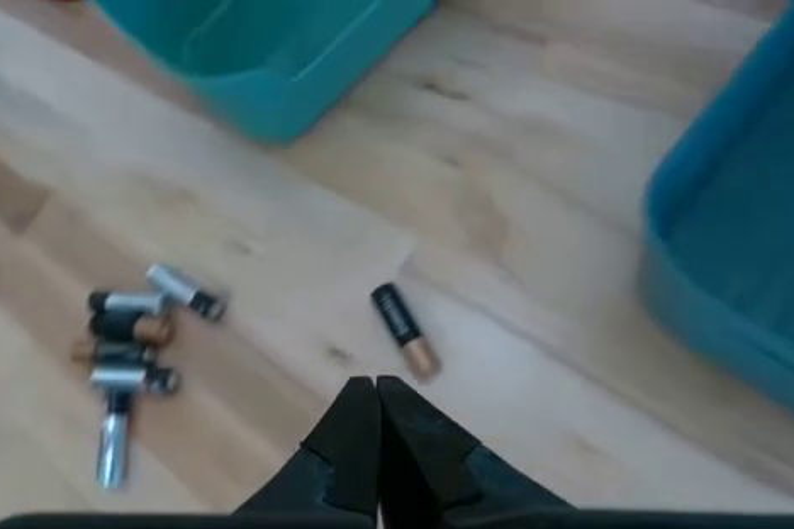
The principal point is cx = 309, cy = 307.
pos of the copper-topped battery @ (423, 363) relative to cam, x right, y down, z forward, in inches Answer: [2.0, 1.0, 10.5]
